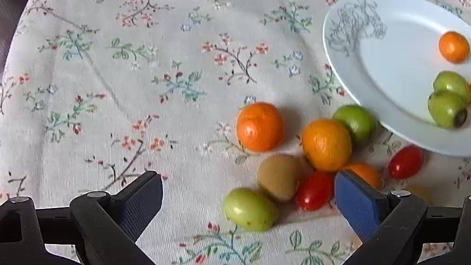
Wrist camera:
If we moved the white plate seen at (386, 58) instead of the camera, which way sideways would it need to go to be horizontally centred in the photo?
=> left
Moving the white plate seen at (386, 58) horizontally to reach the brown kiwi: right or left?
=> left
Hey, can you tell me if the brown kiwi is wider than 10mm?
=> yes
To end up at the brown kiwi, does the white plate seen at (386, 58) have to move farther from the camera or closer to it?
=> closer
